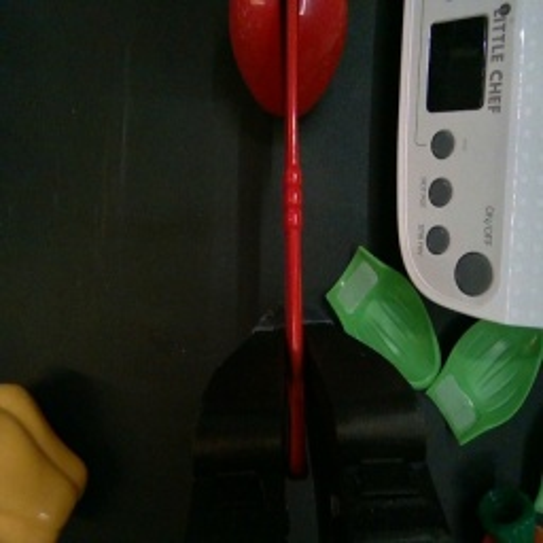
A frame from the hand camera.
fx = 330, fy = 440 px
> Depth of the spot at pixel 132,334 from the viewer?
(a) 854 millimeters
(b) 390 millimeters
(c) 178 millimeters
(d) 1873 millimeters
(c) 178 millimeters
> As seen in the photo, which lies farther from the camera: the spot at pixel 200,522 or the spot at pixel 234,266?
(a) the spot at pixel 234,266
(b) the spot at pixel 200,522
(a) the spot at pixel 234,266
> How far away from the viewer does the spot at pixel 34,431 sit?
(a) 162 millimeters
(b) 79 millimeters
(a) 162 millimeters
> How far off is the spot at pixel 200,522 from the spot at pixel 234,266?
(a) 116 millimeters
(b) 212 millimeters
(a) 116 millimeters
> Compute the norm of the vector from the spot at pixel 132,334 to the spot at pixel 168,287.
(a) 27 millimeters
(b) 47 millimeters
(a) 27 millimeters
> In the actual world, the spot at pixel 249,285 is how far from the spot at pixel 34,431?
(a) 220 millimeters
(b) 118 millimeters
(b) 118 millimeters
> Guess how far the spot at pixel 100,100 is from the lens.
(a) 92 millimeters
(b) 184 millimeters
(b) 184 millimeters
